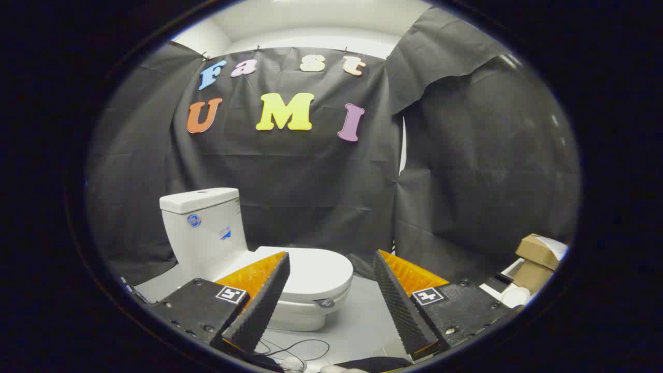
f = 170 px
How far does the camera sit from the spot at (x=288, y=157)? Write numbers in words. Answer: Forty-three inches.
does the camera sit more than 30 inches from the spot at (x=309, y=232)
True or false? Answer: True.
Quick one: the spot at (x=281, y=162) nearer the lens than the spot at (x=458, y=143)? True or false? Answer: False.
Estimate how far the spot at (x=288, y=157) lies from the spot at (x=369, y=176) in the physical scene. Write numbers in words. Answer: Twenty-four inches.
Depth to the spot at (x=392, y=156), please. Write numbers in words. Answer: Forty-three inches.
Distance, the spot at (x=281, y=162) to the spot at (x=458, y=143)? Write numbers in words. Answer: Forty-two inches.
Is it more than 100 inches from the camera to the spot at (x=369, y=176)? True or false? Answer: False.
